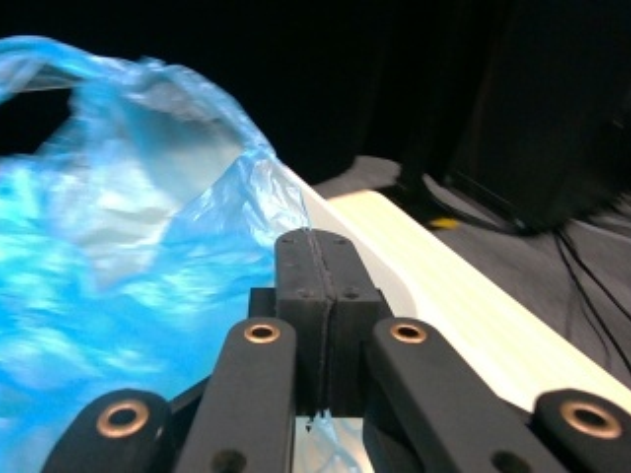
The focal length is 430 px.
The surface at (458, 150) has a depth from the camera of 72.4 in.
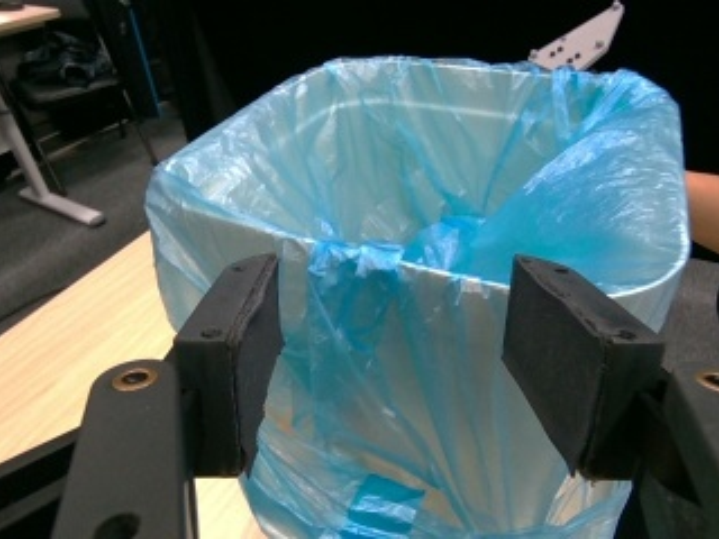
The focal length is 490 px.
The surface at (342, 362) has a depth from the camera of 5.6 in.
